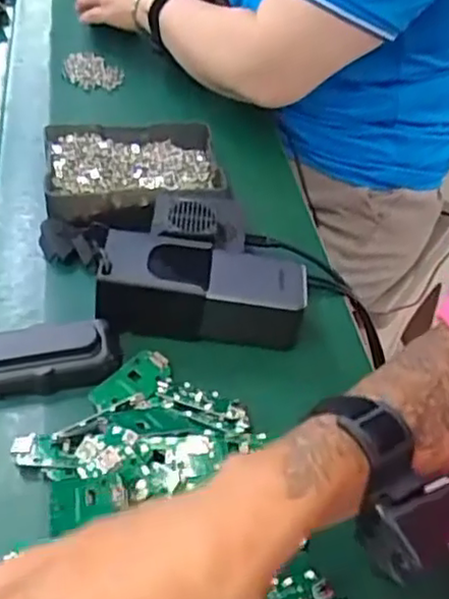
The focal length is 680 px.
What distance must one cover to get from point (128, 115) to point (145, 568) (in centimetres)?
62.2

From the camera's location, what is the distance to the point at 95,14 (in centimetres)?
85.7

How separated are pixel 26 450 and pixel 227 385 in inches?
5.84

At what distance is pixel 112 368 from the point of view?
48.8 cm

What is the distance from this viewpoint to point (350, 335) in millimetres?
546

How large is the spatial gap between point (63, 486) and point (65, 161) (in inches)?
12.93

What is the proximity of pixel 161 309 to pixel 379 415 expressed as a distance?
0.661ft

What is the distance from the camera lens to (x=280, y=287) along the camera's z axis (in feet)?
1.675

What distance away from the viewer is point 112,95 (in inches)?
31.65

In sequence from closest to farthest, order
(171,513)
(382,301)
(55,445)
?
(171,513) < (55,445) < (382,301)

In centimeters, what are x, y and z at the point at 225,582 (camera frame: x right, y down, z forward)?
(0.0, 11.7, 28.3)

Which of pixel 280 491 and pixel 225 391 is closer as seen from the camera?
pixel 280 491

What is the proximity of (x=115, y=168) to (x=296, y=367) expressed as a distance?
26.9 centimetres

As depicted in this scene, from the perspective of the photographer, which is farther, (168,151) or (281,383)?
(168,151)

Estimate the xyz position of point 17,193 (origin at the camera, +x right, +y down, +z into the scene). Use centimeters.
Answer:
(-19.8, -10.1, 63.8)

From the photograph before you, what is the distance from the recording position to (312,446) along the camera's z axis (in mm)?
334

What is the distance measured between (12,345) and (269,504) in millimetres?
249

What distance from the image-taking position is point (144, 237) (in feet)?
1.701

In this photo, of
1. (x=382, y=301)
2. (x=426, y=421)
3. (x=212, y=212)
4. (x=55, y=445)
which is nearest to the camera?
(x=426, y=421)

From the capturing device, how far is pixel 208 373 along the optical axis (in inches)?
19.83

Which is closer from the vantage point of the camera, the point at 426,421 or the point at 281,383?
the point at 426,421

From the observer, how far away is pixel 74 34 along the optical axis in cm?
85.5

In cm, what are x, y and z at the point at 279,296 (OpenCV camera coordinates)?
(4.0, -0.2, 50.4)
